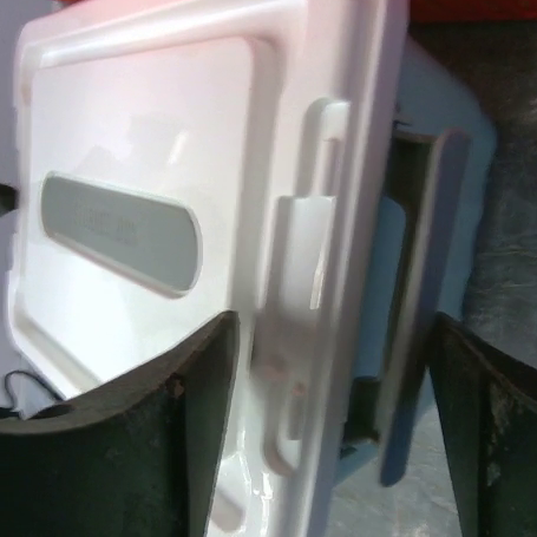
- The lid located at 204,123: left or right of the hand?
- left
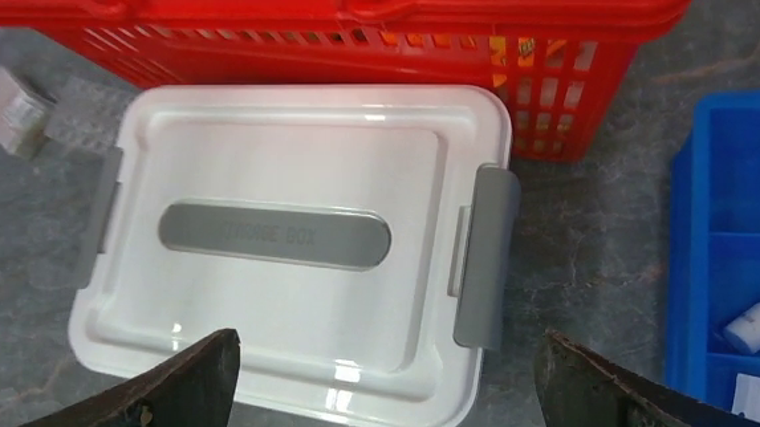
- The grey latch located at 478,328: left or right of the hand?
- right
